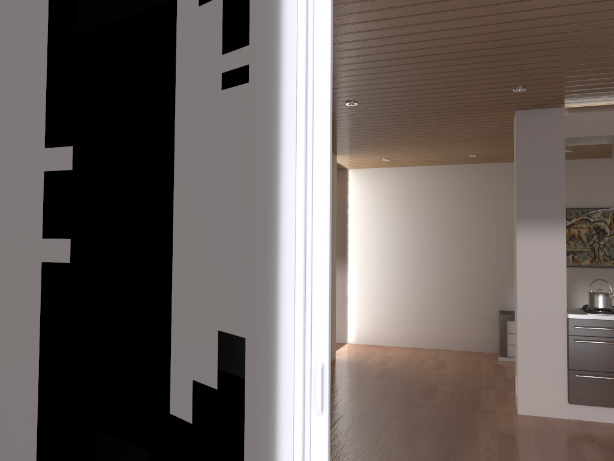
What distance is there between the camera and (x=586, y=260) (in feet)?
23.6

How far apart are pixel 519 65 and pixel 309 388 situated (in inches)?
114

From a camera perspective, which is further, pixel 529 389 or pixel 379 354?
pixel 379 354

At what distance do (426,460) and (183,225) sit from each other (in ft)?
8.79

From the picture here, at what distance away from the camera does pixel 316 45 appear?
1787 mm

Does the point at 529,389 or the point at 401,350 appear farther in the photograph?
the point at 401,350

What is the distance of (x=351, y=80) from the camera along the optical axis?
3.97m

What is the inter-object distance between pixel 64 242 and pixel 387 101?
3163mm

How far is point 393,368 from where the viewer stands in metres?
6.49

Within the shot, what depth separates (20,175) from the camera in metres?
2.14

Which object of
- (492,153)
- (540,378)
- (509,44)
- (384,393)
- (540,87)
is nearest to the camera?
(509,44)

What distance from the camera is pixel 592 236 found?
7.17m

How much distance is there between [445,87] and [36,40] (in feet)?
9.70

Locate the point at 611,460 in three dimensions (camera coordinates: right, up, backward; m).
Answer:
(2.10, -1.58, -3.66)

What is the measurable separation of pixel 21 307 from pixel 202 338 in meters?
0.82

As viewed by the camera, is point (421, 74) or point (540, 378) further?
point (540, 378)

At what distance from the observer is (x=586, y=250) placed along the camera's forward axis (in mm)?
7187

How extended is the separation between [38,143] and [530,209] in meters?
4.02

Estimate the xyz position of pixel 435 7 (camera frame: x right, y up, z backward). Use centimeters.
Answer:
(67, 116, -278)

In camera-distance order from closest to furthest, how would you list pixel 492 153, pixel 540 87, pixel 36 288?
pixel 36 288
pixel 540 87
pixel 492 153

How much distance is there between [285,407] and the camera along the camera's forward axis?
1742mm

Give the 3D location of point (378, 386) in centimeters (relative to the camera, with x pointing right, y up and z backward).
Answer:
(75, -164, -560)

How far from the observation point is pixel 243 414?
1.79m
